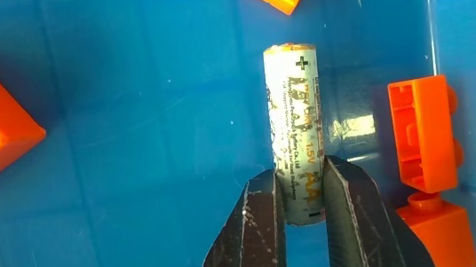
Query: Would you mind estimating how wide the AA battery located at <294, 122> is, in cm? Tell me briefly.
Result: The estimated width of the AA battery located at <294, 122> is 1.4 cm.
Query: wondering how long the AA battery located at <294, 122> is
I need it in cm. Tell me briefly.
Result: The longest side of the AA battery located at <294, 122> is approximately 5.1 cm.
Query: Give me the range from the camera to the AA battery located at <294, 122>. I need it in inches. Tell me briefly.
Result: The camera sees the AA battery located at <294, 122> at a depth of 3.7 in.
